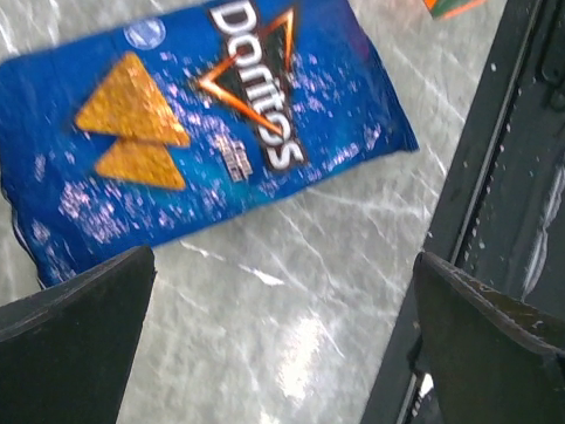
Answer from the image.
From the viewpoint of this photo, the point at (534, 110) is 414 mm away.
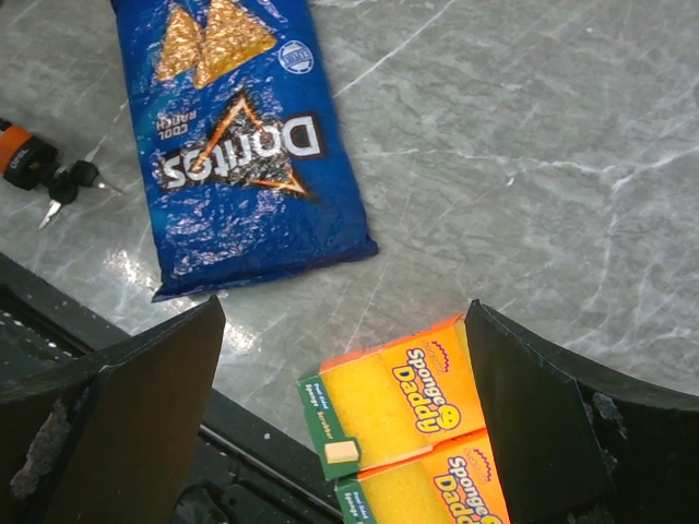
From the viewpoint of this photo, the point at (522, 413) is 99 mm away.
